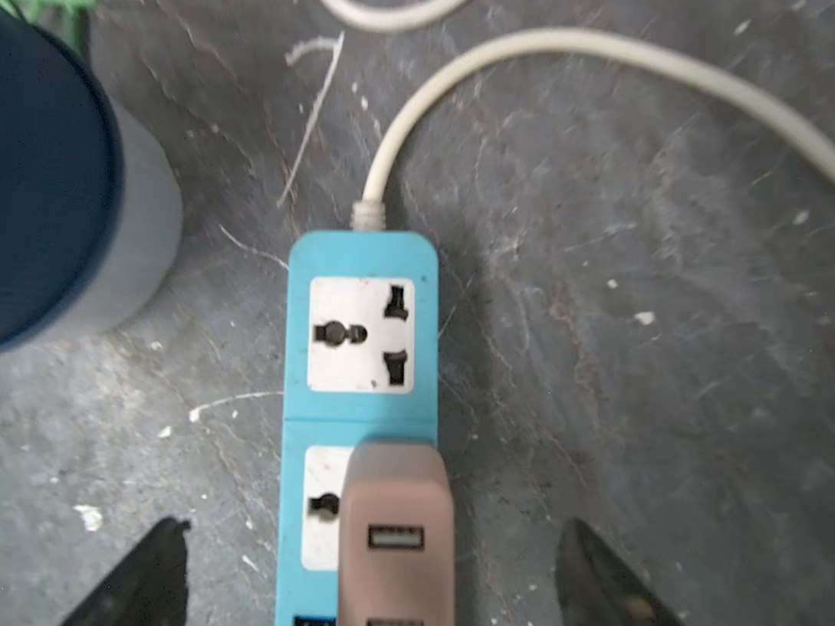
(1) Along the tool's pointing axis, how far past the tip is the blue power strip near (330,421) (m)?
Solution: approx. 0.056 meters
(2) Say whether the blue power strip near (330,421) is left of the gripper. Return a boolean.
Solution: true
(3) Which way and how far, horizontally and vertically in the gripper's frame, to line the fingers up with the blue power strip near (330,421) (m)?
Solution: 0.016 meters left, then 0.026 meters down
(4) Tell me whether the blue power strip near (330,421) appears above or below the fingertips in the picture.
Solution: above
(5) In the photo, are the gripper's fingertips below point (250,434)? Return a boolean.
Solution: true
